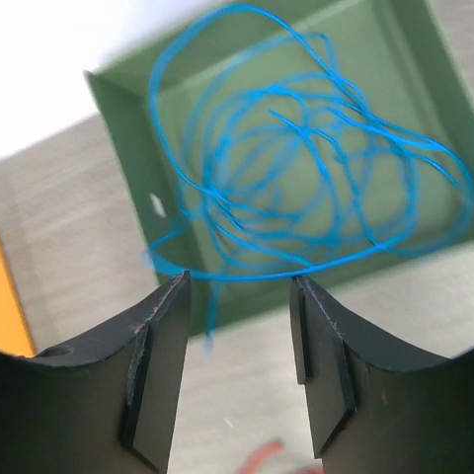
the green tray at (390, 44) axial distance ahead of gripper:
17.7 cm
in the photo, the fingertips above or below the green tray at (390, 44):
below
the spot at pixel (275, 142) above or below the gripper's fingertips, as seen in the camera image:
above
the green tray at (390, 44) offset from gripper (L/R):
9.6 cm right
